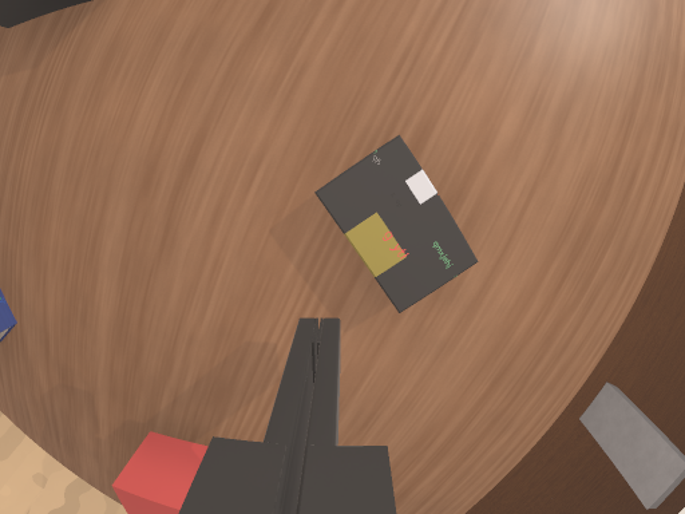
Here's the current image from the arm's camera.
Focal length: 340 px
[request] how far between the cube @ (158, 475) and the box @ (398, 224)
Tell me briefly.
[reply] I'd say 0.200 meters.
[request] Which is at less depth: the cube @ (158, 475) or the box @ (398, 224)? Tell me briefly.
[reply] The box is in front.
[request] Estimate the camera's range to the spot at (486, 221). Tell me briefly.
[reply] The camera is 0.151 meters from the spot at (486, 221).
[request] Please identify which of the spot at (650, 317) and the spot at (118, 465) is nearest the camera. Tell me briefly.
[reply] The nearer one is the spot at (118, 465).
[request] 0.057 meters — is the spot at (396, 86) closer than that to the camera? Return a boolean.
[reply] false
